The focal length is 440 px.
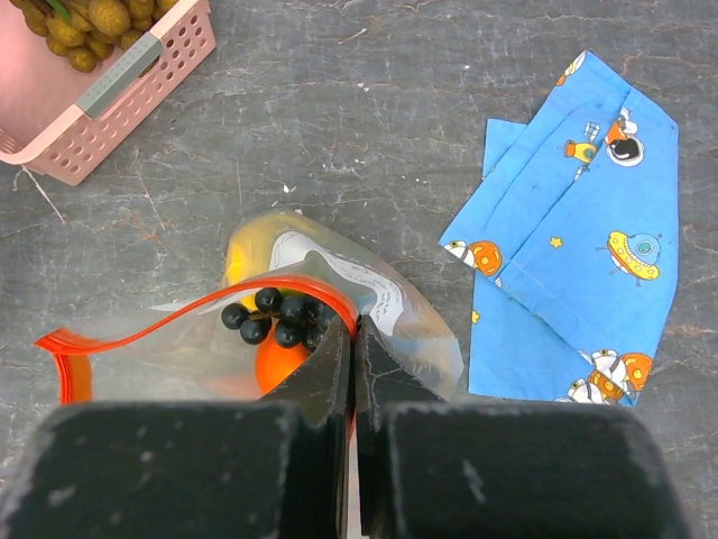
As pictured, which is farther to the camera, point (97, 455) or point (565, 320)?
point (565, 320)

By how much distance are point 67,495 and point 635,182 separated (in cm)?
48.5

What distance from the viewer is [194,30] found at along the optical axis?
1.229ft

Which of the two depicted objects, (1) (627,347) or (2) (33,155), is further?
(1) (627,347)

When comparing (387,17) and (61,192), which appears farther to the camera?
(387,17)

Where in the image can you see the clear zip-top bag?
(393,294)

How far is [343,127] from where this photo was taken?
0.422m

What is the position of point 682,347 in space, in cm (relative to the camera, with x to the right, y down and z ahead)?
(31.0, 7.3, 41.4)

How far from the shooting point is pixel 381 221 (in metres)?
0.411

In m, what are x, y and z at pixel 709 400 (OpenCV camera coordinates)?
(0.331, 0.122, 0.408)

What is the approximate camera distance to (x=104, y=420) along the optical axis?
0.034m

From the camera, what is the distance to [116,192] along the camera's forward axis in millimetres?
397

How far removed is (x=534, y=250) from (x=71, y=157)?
1.354ft

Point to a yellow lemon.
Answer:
[249,241]

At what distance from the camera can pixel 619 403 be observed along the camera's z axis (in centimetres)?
39.7

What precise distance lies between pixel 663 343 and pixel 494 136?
0.839 feet

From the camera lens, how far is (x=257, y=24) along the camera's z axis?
432 mm

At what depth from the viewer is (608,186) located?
16.14 inches

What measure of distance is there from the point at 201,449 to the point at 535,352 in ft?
1.356

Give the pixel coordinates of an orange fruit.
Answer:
[277, 368]
